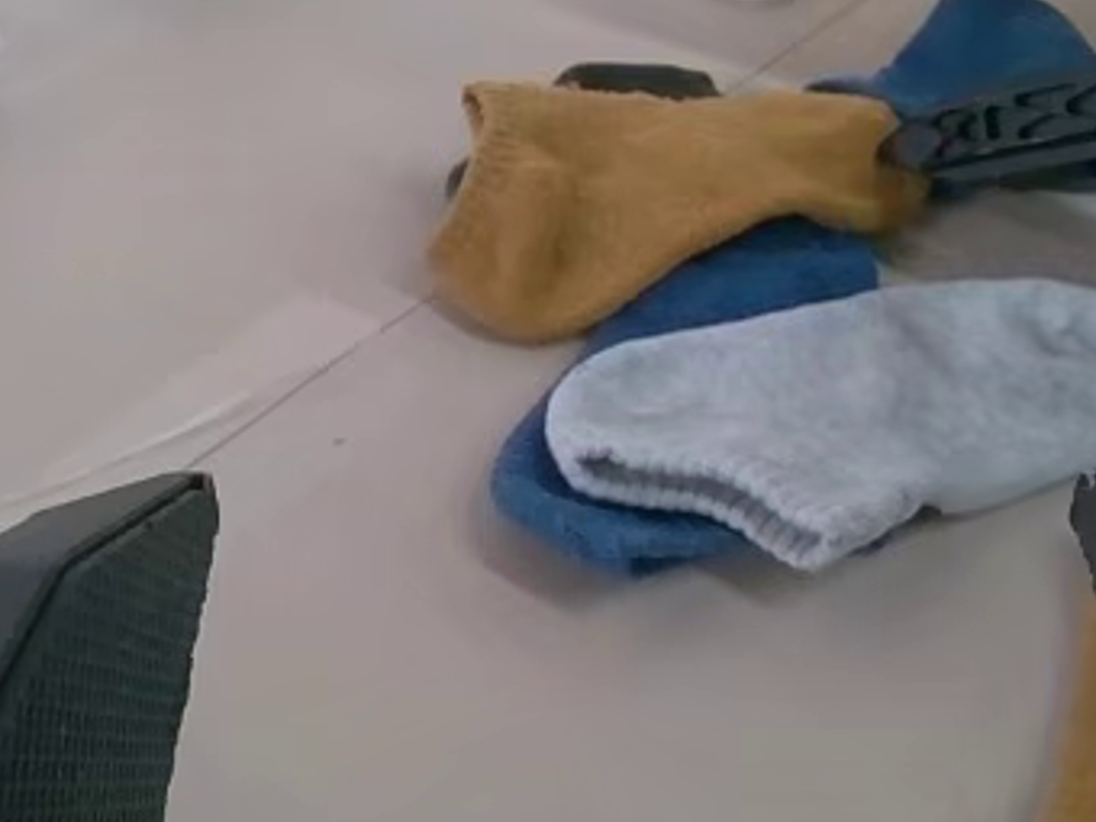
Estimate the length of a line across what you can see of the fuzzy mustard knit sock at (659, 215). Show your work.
Actual size ≈ 13.9 cm
Edges: (450, 210), (898, 222)
Apparent size = √((898 - 450)² + (222 - 210)²) = 448 px
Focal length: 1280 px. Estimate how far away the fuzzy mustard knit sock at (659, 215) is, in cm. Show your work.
Distance = focal length · actual size / apparent size = 1280 · 13.9 / 448 = 39.7 cm
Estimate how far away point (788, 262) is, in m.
0.369
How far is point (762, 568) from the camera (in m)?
0.287
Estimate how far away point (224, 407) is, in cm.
33.1
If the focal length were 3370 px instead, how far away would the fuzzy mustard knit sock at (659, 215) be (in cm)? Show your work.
Distance = focal length · actual size / apparent size = 3370 · 13.9 / 448 = 104.6 cm
